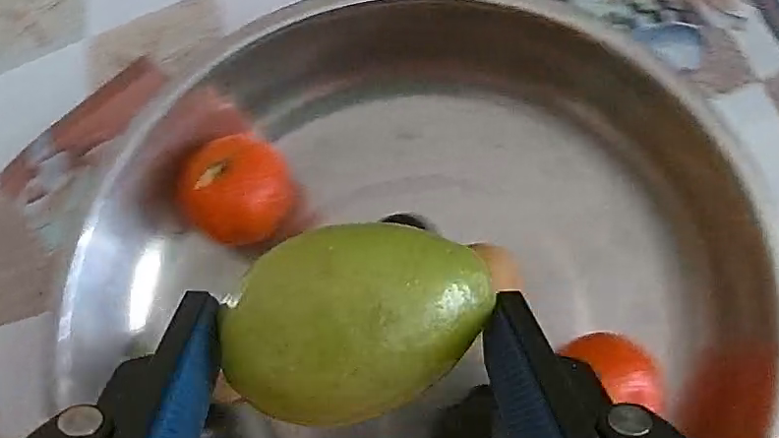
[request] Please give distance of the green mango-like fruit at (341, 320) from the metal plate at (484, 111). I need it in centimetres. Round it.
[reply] 13 centimetres
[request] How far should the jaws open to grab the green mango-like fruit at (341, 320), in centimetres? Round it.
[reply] 5 centimetres
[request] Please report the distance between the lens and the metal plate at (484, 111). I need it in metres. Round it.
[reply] 0.21 metres
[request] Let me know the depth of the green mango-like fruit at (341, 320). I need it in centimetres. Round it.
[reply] 10 centimetres
